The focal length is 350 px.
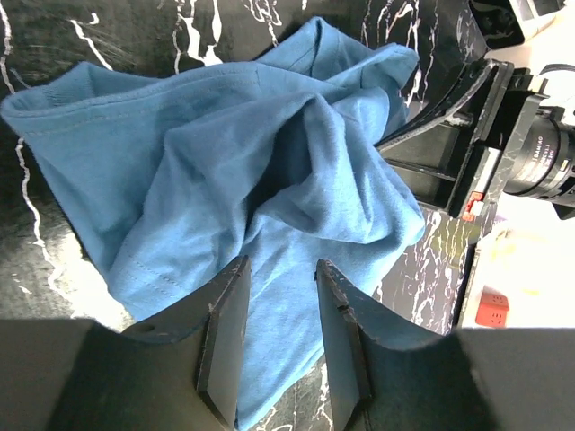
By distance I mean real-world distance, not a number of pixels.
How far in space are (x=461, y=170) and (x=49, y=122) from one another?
0.741 feet

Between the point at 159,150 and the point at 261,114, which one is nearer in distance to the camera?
the point at 261,114

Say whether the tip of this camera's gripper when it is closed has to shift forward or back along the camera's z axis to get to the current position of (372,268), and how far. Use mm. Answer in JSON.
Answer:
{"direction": "forward", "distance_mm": 26}

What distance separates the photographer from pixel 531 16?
0.216m

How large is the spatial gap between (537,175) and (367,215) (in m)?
0.162

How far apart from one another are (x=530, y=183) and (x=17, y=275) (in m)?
0.303

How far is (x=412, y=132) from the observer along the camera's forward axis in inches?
9.05

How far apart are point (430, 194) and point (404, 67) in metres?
0.092

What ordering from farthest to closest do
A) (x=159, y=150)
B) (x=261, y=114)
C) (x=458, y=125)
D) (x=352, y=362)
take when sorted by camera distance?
(x=458, y=125) > (x=159, y=150) > (x=261, y=114) > (x=352, y=362)

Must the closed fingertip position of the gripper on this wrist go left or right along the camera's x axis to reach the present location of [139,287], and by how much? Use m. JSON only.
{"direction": "left", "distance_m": 0.069}

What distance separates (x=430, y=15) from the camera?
0.312 m

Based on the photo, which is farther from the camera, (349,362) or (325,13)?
(325,13)

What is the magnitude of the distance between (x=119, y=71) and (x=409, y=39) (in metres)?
0.247

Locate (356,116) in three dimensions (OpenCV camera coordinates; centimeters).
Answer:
(4.1, -6.3, 21.3)

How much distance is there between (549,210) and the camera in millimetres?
644

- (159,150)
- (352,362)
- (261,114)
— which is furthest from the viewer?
(159,150)

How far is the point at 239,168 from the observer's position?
0.149 metres

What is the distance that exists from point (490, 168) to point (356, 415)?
0.668ft

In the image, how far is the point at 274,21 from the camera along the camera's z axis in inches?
8.03

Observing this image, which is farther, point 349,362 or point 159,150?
point 159,150

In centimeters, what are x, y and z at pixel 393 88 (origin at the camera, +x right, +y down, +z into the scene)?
(7.9, -9.8, 26.1)

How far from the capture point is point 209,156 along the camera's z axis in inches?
5.79

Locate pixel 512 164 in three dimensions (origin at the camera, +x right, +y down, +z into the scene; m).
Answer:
(0.142, -0.034, 0.220)

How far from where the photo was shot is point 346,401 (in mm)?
77

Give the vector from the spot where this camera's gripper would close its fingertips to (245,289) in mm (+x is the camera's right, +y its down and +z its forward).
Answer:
(-14, 8, -16)

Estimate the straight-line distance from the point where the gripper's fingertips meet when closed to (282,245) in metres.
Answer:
0.033

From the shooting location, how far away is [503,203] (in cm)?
66.5
